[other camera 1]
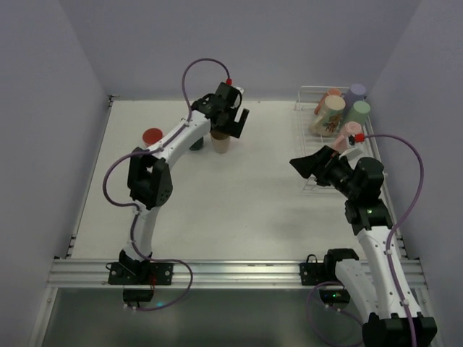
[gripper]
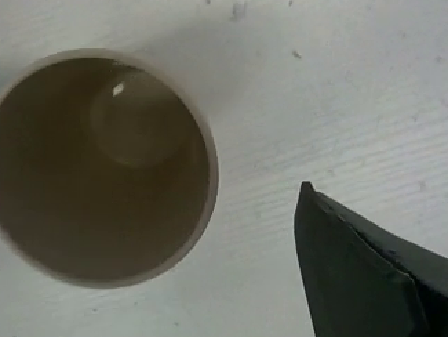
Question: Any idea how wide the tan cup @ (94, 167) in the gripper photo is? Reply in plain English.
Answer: About 7.7 cm, judging by the image.

